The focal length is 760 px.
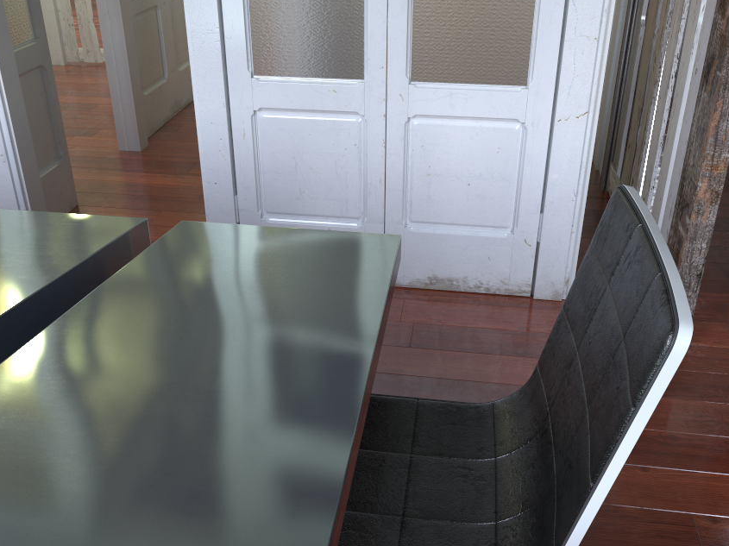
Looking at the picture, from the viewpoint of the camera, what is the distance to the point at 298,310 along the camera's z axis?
4.36 feet

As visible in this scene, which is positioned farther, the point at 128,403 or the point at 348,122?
the point at 348,122

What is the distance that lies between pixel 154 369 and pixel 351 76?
4.74 ft

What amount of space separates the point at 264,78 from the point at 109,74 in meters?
1.66

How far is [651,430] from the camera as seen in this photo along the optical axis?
6.73ft

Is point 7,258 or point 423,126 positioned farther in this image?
point 423,126

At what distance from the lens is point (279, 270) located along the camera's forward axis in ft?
4.78

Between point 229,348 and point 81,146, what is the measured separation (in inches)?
123

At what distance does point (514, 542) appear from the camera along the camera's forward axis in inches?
43.8

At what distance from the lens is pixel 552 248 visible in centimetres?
253

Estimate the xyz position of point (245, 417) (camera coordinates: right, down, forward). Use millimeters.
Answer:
(-168, 203, 1084)

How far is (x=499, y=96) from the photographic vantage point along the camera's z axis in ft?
7.62

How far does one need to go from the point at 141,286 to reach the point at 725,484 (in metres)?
1.46

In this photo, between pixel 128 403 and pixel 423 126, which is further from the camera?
pixel 423 126

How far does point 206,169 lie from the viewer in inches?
101

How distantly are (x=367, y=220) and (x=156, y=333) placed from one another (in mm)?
1402

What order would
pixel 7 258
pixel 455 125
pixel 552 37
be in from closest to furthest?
pixel 7 258 → pixel 552 37 → pixel 455 125

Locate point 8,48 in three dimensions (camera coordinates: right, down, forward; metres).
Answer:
(-1.21, -0.76, 2.58)

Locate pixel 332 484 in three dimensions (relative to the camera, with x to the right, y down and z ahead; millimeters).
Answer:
(-40, 266, 972)

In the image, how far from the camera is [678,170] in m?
2.32

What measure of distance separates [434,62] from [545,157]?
1.51 feet

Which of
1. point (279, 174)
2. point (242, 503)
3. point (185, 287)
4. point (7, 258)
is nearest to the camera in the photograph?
point (242, 503)

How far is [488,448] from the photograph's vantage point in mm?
1316
